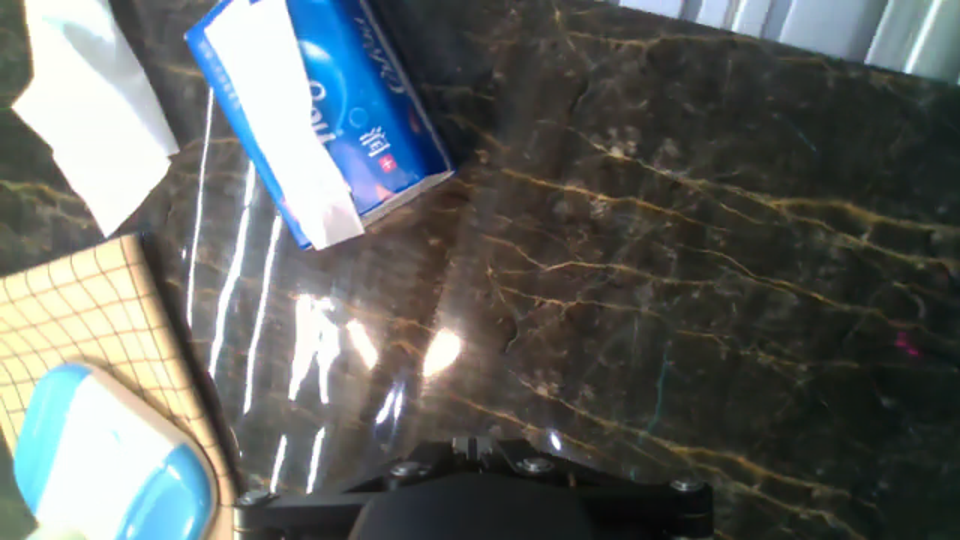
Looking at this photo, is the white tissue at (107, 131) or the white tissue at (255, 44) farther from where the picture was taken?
the white tissue at (107, 131)
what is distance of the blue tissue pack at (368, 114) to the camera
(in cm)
35.7 cm
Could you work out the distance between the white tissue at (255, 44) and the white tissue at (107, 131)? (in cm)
17.0 cm
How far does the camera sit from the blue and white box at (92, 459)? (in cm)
50.3 cm
